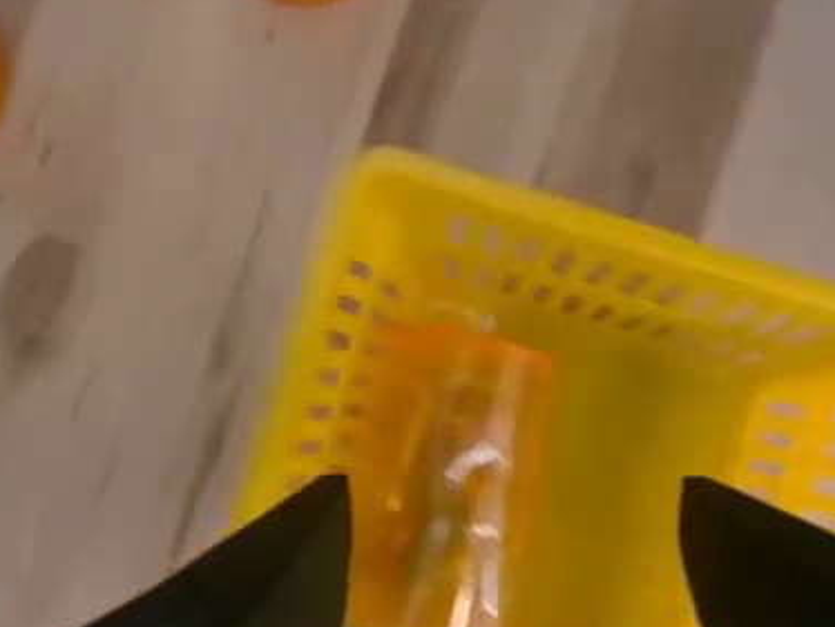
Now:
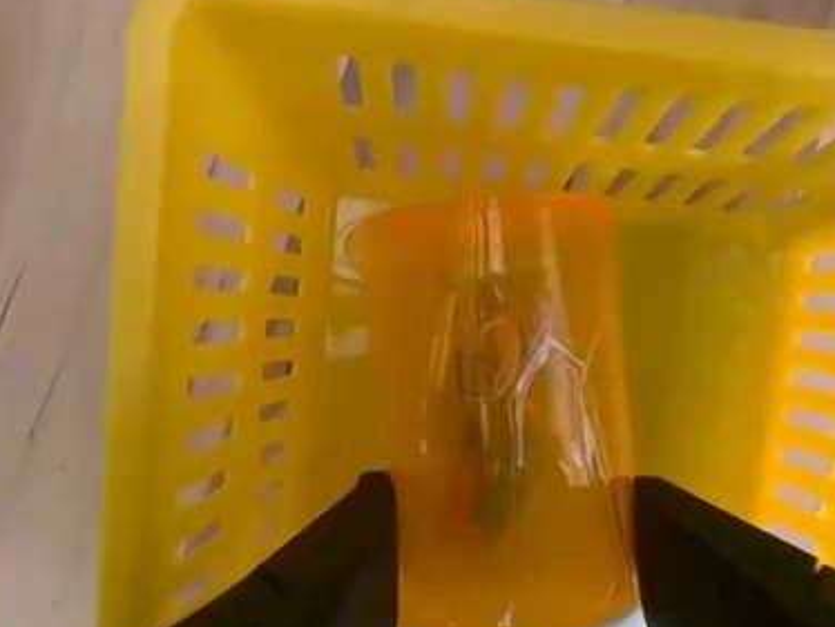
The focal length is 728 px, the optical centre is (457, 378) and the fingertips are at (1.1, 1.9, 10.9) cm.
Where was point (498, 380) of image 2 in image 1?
[448, 463]
